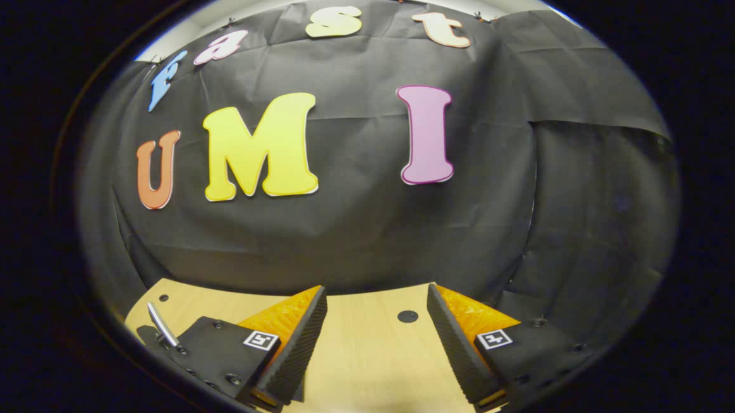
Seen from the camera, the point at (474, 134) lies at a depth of 52.7 cm.
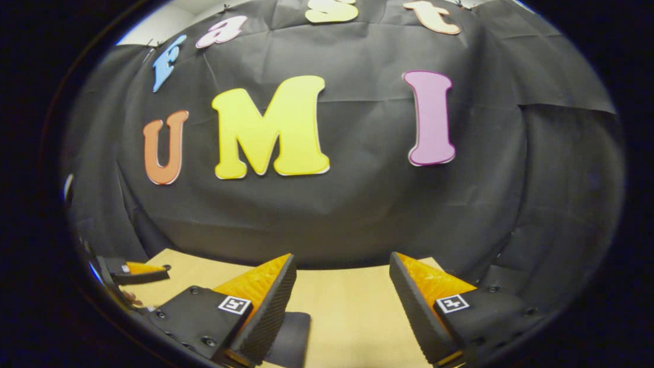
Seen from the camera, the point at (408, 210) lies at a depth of 52.9 cm.
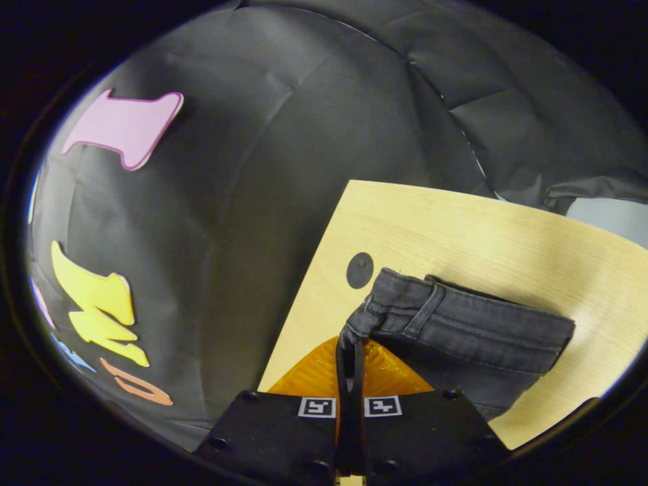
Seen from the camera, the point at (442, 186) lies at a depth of 53.7 cm.
